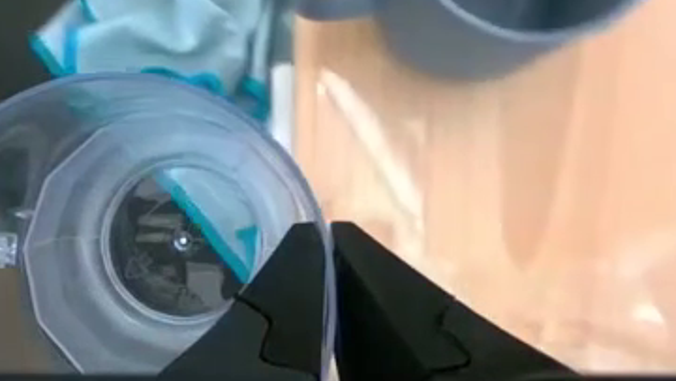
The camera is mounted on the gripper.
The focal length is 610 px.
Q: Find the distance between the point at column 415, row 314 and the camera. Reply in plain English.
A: Roughly 2.9 in from the viewpoint.
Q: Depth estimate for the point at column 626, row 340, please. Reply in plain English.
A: 11.5 in from the camera.
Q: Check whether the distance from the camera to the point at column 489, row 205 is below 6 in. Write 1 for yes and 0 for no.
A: 0
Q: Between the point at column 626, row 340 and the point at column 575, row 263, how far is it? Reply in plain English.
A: Close to 1.6 in.
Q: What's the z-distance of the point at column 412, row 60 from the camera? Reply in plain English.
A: Roughly 10.6 in from the viewpoint.
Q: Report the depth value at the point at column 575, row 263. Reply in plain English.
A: 11.5 in.
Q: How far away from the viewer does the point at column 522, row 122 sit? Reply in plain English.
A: The point at column 522, row 122 sits about 11.4 in away.
